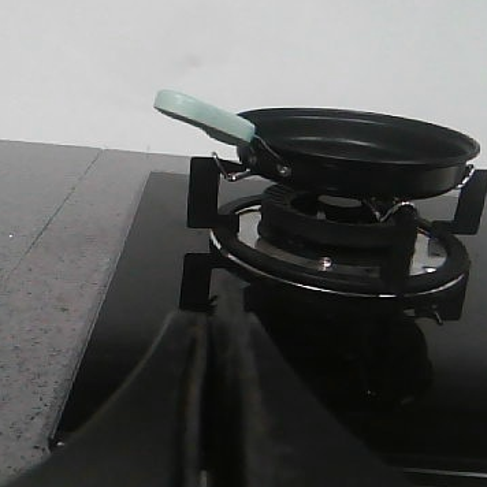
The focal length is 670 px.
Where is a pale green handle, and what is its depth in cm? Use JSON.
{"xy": [219, 123], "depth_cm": 34.2}
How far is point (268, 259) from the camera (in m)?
0.414
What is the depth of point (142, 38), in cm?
68.9
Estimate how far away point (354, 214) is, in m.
0.433
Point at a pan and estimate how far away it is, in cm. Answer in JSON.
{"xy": [328, 141], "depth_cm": 51.1}
